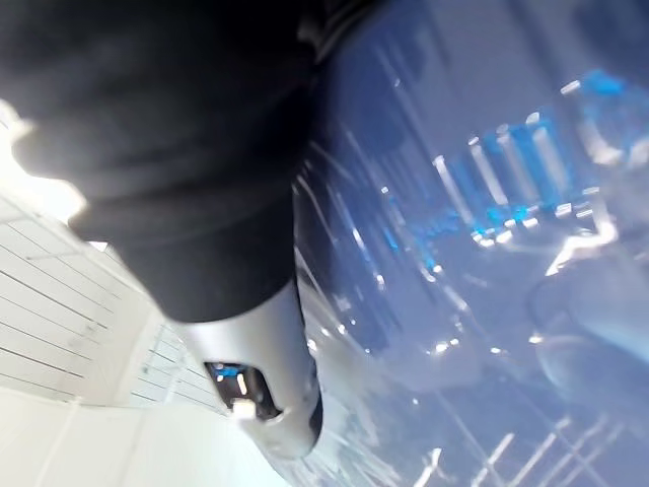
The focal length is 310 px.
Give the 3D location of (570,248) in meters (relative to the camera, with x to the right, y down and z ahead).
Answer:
(0.049, -0.001, 0.058)

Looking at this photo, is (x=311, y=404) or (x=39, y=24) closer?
(x=39, y=24)

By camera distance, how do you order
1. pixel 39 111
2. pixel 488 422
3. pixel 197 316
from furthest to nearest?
pixel 488 422 > pixel 197 316 > pixel 39 111

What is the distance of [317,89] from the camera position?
2.43 inches

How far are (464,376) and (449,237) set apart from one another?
5.3 centimetres

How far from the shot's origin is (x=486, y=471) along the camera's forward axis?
118 mm

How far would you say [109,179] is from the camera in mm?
55

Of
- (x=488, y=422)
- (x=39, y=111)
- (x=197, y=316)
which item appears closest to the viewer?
(x=39, y=111)

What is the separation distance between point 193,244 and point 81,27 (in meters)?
0.051

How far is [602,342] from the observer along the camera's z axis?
6.3cm

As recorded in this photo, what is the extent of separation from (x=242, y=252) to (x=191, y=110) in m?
0.029

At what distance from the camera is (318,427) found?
13.2 centimetres

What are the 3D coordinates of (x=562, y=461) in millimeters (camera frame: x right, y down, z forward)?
(88, 74, 108)

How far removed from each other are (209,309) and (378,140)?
5.7cm

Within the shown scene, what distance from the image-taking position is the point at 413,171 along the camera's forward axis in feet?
0.227

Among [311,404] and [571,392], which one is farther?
[311,404]

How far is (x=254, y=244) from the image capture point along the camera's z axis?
67mm

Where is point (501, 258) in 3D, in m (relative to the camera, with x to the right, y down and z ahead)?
(0.041, 0.001, 0.068)

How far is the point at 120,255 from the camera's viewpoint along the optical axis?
0.211 ft

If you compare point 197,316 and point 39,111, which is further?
point 197,316

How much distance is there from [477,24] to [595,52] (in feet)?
0.053

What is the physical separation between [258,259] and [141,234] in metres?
0.024

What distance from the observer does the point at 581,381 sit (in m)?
0.076
